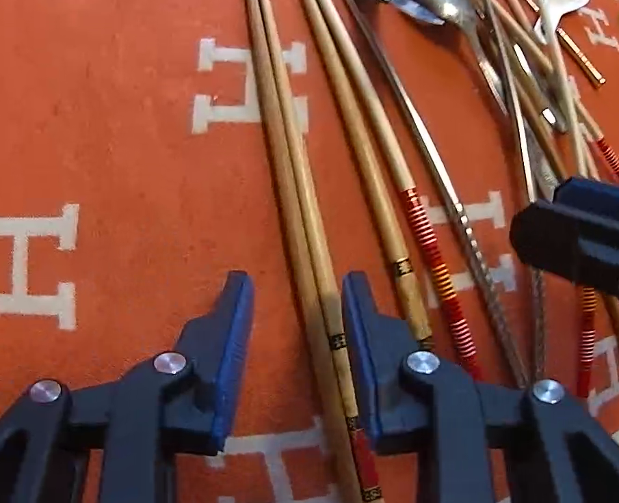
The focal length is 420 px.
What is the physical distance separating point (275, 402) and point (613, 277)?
112 millimetres

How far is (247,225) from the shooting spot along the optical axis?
0.493 feet

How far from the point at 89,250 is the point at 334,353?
9.2 cm

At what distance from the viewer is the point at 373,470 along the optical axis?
140 millimetres

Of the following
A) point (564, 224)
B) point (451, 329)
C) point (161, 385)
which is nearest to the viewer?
point (161, 385)

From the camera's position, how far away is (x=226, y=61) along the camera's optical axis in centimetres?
15.9

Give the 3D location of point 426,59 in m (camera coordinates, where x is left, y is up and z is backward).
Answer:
(-0.058, 0.091, -0.183)

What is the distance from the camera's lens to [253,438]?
0.138 m

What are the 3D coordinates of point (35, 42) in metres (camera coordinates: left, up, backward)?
(0.121, 0.085, -0.139)

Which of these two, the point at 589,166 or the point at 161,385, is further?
the point at 589,166

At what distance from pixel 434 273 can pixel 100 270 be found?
12.3cm

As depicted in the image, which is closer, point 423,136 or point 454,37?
point 423,136

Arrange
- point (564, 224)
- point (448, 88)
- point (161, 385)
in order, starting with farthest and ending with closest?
point (448, 88)
point (564, 224)
point (161, 385)

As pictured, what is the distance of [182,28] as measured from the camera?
0.157m

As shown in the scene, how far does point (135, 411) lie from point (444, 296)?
12.3cm

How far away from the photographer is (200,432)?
7.3 centimetres

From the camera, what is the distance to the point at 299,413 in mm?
143

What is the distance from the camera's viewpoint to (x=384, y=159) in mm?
167

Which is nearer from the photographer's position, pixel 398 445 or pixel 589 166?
pixel 398 445

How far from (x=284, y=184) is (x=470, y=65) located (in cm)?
12.1

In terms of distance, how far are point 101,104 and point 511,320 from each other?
0.192 metres

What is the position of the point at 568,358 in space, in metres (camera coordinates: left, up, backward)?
(-0.124, -0.058, -0.173)

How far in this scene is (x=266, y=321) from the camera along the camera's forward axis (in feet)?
0.480
